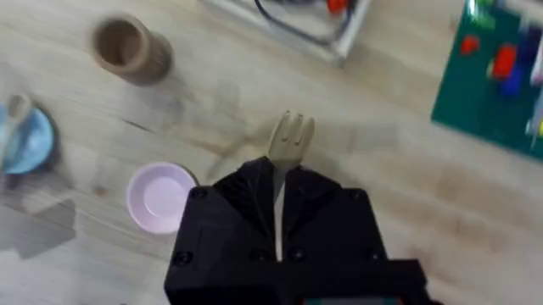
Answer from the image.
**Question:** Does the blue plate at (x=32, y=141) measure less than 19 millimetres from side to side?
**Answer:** No

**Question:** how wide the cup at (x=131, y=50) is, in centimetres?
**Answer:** 5.3 centimetres

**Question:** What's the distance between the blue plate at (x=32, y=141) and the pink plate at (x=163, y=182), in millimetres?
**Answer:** 149 millimetres

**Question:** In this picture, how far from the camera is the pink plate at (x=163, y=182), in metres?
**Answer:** 0.355 metres

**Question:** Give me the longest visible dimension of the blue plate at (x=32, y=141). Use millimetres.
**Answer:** 69 millimetres

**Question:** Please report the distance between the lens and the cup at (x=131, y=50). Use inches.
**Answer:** 12.9 inches

